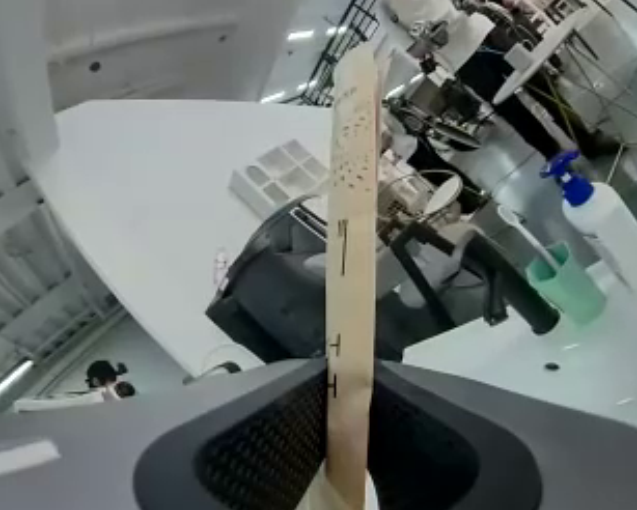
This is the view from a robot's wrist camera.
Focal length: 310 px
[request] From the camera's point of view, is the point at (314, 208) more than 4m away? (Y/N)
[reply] N.
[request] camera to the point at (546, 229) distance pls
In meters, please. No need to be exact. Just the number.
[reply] 1.3
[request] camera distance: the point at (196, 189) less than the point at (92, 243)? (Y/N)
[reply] N.
